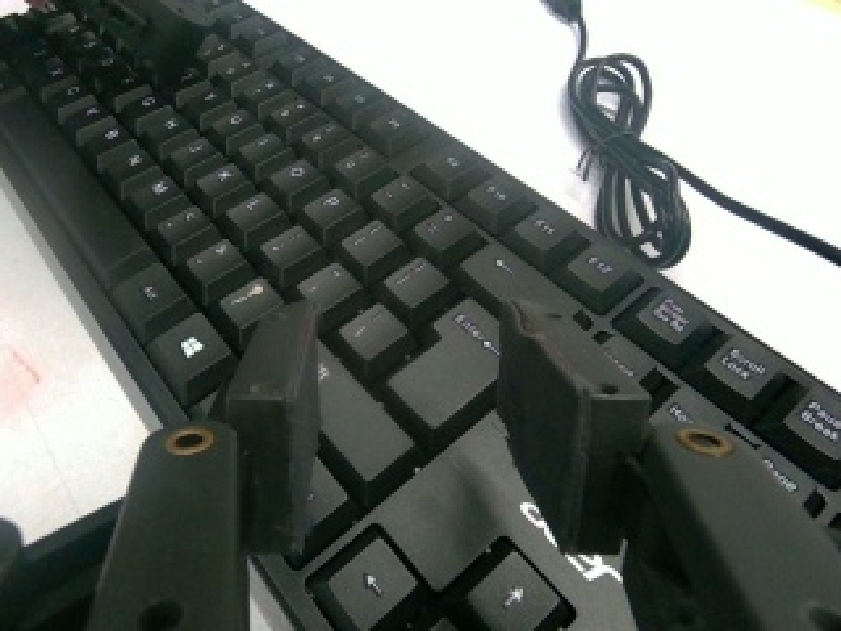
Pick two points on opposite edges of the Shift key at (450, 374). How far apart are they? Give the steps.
Actual span ≈ 2.0 cm
Edges: (427, 351), (488, 412)
Span in pixels = √((488 - 427)² + (412 - 351)²) = 86 px
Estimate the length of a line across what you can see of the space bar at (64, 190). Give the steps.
Actual span ≈ 1.7 cm
Edges: (48, 202), (91, 172)
Span in pixels = √((91 - 48)² + (202 - 172)²) = 52 px
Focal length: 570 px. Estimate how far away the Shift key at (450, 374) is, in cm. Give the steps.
Depth = focal length · actual span / span in pixels = 570 · 2.0 / 86 = 13.3 cm
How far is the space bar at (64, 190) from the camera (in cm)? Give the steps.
Depth = focal length · actual span / span in pixels = 570 · 1.7 / 52 = 18.6 cm
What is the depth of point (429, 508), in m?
0.122
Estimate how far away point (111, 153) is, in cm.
19.7
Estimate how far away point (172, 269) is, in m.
0.169
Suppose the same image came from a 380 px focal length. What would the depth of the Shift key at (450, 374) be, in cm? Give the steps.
Depth = focal length · actual span / span in pixels = 380 · 2.0 / 86 = 8.8 cm
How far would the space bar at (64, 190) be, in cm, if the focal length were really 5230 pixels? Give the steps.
Depth = focal length · actual span / span in pixels = 5230 · 1.7 / 52 = 171.0 cm
